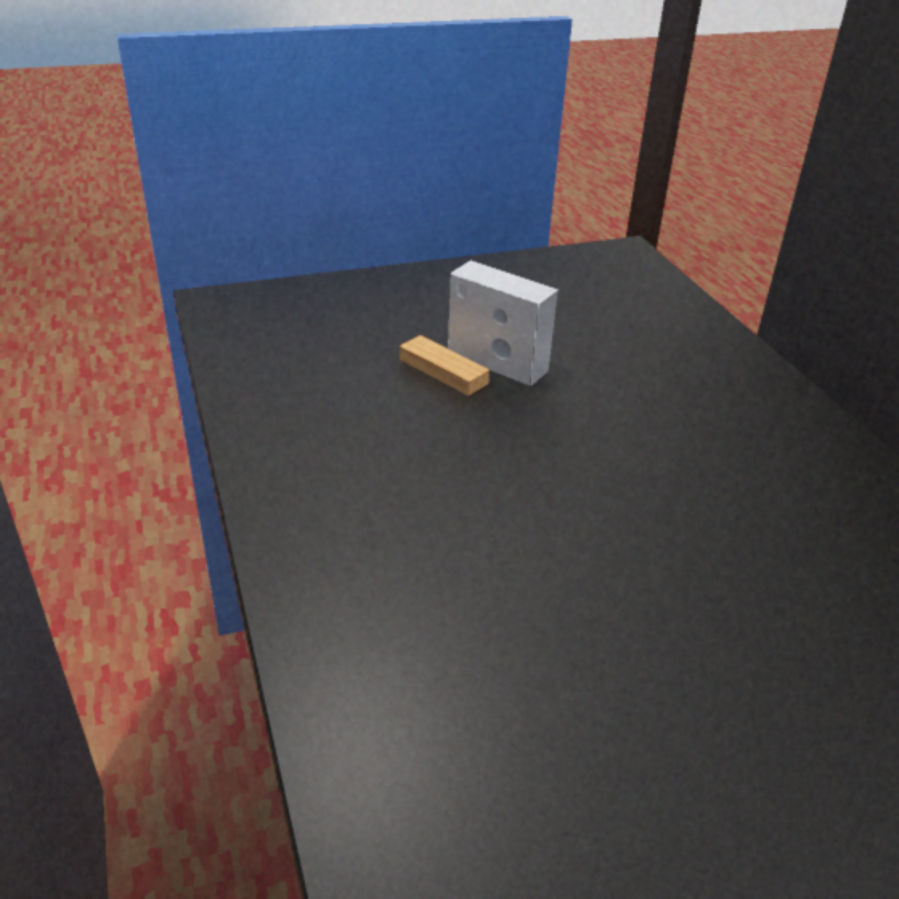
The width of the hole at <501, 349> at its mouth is 0.02 meters.
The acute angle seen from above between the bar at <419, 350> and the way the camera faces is 49 degrees.
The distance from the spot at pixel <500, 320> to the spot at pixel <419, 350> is 0.08 meters.
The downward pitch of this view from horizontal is 37 degrees.
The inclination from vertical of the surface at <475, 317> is 0 degrees.
